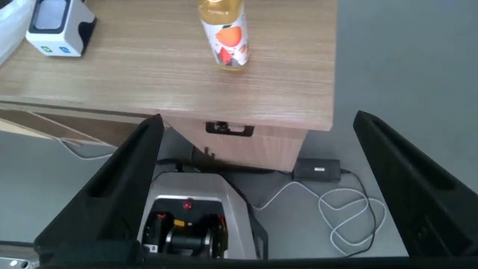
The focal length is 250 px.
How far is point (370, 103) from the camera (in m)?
1.18
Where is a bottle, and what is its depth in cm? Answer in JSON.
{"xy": [222, 16], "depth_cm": 34.1}
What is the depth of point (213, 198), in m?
0.89
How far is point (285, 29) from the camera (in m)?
0.48
